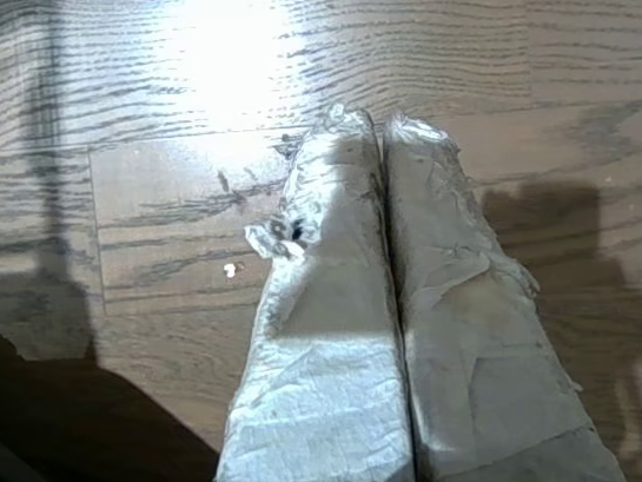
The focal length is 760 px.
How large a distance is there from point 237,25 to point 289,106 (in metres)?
0.071

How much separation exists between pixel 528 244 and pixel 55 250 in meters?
0.352

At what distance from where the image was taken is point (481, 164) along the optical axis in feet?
1.787

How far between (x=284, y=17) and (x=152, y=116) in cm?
12.2

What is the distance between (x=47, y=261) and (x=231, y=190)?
15.2 centimetres

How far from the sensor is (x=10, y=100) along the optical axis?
55.9cm

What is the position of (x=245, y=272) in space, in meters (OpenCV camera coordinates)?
(-0.056, 0.023, 0.569)

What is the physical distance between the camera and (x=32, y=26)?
550 millimetres

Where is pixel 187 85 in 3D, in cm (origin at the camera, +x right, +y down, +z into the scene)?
(-9.8, -11.5, 55.2)

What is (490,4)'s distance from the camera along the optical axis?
53.1 cm

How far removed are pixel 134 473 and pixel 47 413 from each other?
0.082m

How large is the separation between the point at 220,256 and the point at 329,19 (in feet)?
0.629

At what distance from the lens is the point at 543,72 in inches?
21.02

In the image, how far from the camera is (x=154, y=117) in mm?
556

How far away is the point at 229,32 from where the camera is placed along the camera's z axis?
54.5cm

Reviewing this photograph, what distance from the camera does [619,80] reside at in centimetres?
53.0

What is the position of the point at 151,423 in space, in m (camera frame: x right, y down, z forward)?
(-0.130, 0.139, 0.590)

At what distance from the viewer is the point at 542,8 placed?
0.528m
